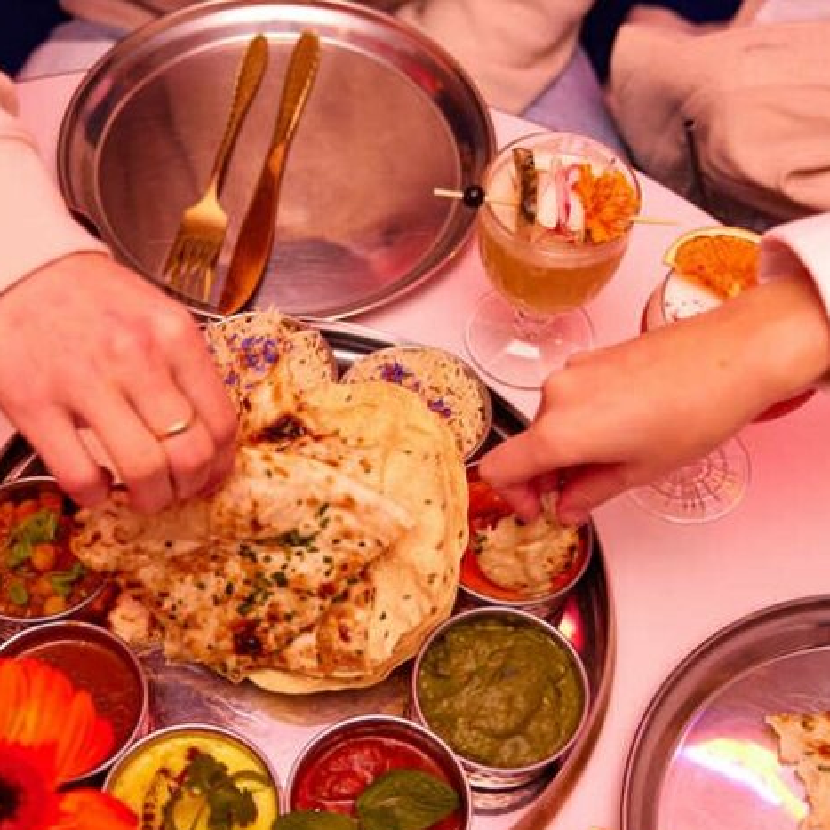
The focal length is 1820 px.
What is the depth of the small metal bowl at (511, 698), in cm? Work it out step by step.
Opposite edges: (444, 622), (559, 761)
Actual size across the line of sight ≈ 9.4 cm
Size in pixels = √((559 − 444)² + (761 − 622)²) = 180 px
Depth = focal length × actual size ÷ size in pixels = 1820 × 9.4 ÷ 180 = 95.0 cm
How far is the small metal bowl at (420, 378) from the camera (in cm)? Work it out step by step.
Opposite edges: (358, 358), (485, 442)
Actual size across the line of sight ≈ 8.9 cm
Size in pixels = √((485 − 358)² + (442 − 358)²) = 152 px
Depth = focal length × actual size ÷ size in pixels = 1820 × 8.9 ÷ 152 = 106.6 cm
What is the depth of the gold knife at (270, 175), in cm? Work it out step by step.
Opposite edges: (315, 33), (234, 312)
Actual size across the line of sight ≈ 18.4 cm
Size in pixels = √((315 − 234)² + (312 − 33)²) = 291 px
Depth = focal length × actual size ÷ size in pixels = 1820 × 18.4 ÷ 291 = 115.1 cm
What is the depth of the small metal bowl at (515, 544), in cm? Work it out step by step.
Opposite edges: (468, 502), (593, 555)
Actual size across the line of sight ≈ 7.6 cm
Size in pixels = √((593 − 468)² + (555 − 502)²) = 136 px
Depth = focal length × actual size ÷ size in pixels = 1820 × 7.6 ÷ 136 = 101.7 cm
